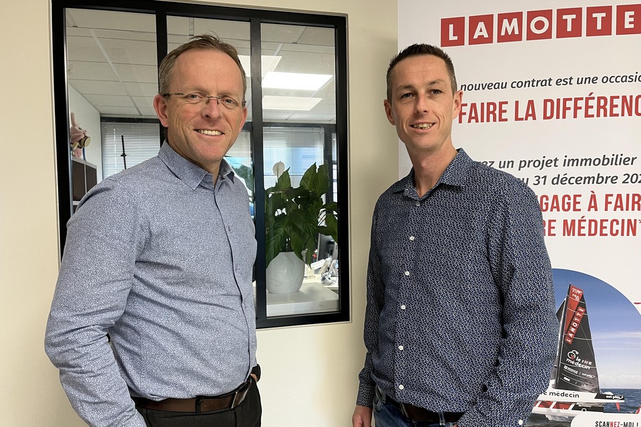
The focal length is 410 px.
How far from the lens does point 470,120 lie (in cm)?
178

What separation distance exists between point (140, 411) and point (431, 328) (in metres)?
0.87

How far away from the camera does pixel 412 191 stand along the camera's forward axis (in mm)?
1409

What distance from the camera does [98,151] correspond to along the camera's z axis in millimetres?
2230

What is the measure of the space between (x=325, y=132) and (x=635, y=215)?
1462 mm

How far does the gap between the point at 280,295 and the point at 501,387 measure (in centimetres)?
136

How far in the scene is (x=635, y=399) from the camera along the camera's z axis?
168cm

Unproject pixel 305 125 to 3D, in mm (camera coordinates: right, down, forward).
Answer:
(-83, -489, 2279)

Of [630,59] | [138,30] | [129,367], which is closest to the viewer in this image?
[129,367]

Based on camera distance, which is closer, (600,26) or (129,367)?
(129,367)

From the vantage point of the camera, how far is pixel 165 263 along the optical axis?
110 centimetres

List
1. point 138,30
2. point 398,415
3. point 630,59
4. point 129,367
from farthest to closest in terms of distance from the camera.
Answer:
point 138,30 > point 630,59 > point 398,415 > point 129,367

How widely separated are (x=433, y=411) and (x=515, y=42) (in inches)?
58.4

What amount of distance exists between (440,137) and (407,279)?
1.53ft

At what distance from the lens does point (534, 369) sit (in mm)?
1120

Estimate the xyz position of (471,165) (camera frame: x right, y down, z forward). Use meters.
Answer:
(0.48, -0.15, 1.32)

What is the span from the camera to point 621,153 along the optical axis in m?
1.67

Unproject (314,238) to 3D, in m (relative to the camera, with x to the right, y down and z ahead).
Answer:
(-0.04, 0.14, 2.31)

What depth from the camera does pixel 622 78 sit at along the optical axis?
65.4 inches

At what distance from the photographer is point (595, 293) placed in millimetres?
1696

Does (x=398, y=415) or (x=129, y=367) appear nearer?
(x=129, y=367)

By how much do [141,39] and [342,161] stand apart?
5.69 feet

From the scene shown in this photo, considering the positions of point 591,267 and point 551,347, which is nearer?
point 551,347
